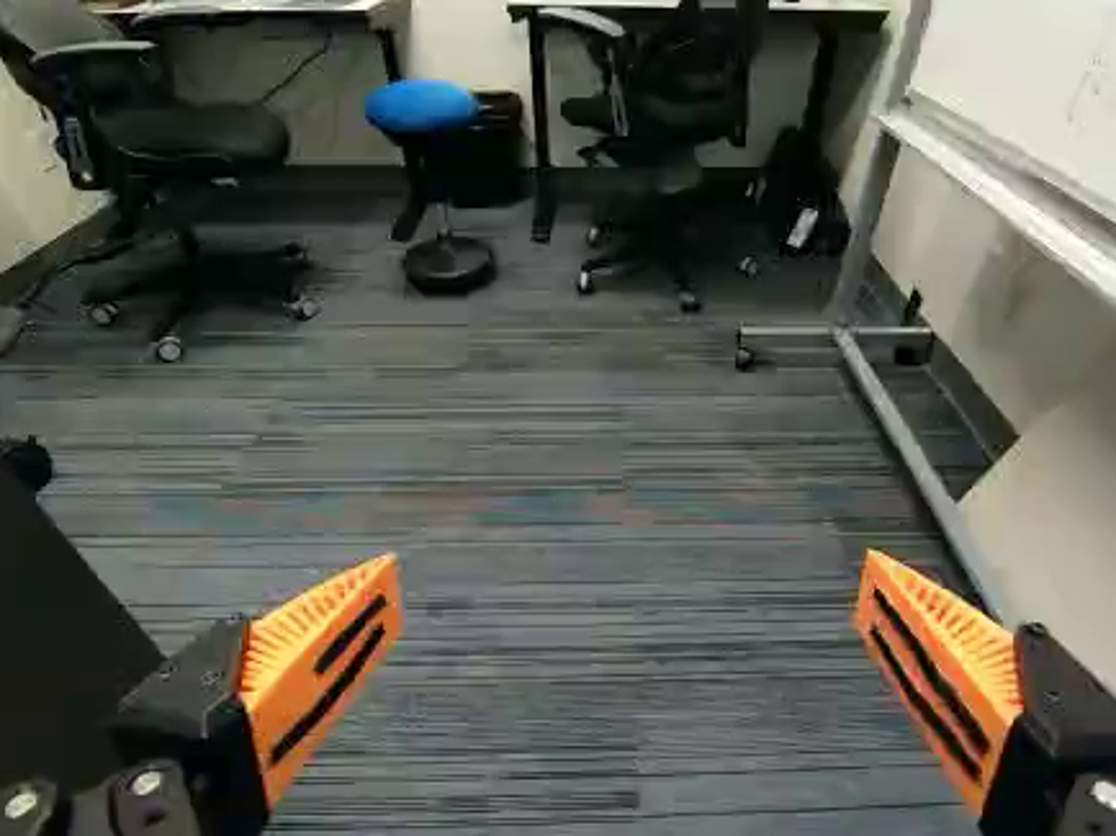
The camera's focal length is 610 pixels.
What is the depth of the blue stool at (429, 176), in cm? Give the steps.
Real size ≈ 61.8 cm
Edges: (420, 81), (441, 293)
Size in pixels = √((441 - 420)² + (293 - 81)²) = 213 px
Distance from the camera = focal length · real size / size in pixels = 610 · 61.8 / 213 = 177.0 cm
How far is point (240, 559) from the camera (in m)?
1.21
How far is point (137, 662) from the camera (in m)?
0.82
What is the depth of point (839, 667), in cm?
105.8
